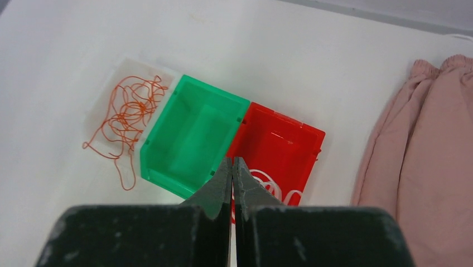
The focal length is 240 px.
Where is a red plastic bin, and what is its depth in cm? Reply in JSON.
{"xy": [276, 143], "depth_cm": 42.6}
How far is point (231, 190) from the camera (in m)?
0.094
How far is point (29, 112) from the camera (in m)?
0.483
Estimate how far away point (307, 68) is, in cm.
46.3
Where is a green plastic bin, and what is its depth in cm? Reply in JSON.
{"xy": [188, 142], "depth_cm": 43.9}
